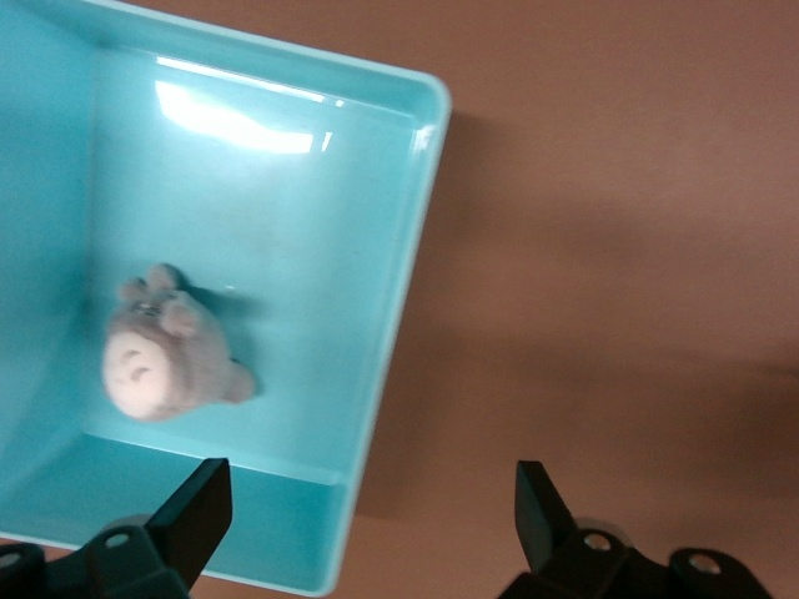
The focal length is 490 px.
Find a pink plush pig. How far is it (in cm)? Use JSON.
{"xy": [156, 356], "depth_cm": 29.5}
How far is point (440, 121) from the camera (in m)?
0.224
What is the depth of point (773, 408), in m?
0.380
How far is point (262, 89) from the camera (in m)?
0.316
